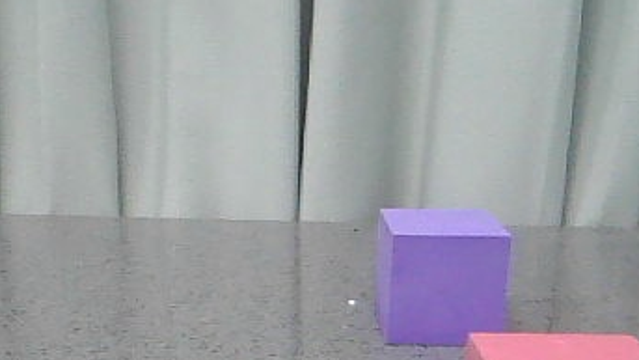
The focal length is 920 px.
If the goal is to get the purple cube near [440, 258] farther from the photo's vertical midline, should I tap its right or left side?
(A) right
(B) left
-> B
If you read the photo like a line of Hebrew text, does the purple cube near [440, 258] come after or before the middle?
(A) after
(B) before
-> B
